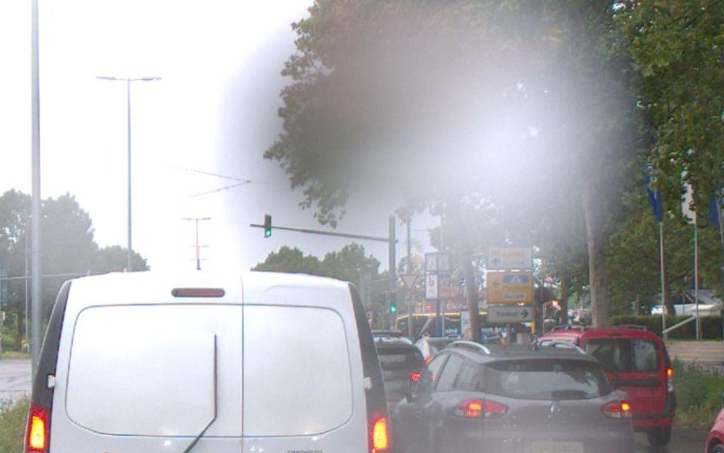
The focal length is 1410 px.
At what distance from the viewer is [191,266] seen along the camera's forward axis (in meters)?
6.02

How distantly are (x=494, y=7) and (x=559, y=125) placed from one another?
56.1 ft

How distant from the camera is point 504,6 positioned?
57.1ft

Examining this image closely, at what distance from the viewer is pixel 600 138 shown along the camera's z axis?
34.7 m

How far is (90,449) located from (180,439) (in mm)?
388

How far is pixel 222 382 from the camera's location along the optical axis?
5941 mm

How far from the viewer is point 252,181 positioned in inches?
238

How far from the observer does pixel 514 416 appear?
12.1 metres

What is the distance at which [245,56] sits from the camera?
19.8ft

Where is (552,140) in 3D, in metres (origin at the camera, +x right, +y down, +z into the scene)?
(4.48, -1.92, 34.17)

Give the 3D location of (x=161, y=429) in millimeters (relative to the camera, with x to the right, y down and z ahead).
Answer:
(-853, 820, 5913)

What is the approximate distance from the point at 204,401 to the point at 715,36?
19.2 meters

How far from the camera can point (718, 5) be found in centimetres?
2262

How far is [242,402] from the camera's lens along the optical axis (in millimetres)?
5935

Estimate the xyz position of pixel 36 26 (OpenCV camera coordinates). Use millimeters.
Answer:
(-4924, -2882, 21112)

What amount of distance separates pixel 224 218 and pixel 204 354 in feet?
1.84

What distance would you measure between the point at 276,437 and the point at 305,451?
0.14 meters
